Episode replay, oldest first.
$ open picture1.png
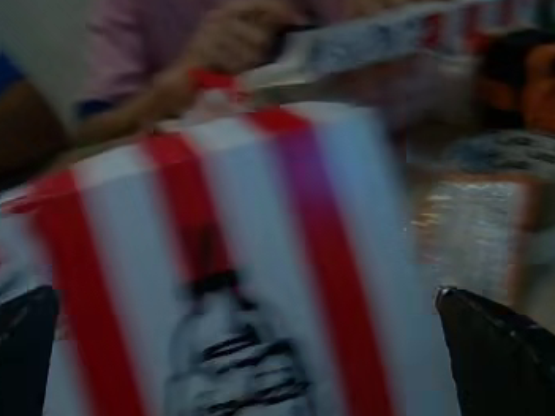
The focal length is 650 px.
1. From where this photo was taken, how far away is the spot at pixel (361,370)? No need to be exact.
178 mm
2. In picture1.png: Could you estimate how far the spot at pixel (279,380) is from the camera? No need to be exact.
170 mm
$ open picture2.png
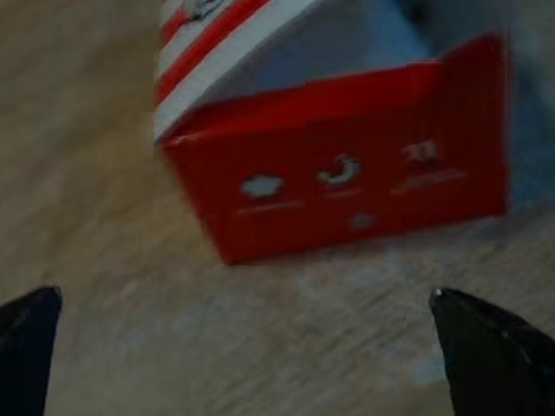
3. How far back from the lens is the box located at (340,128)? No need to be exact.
200 mm
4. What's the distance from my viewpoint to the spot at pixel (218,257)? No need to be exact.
260 mm
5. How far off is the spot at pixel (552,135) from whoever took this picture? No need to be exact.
259 mm
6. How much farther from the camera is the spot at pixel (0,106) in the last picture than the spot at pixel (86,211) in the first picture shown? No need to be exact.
223 mm
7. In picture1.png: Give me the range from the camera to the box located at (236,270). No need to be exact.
169 mm
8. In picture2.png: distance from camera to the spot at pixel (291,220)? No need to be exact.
235 mm
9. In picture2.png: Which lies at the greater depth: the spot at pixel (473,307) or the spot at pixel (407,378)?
the spot at pixel (407,378)
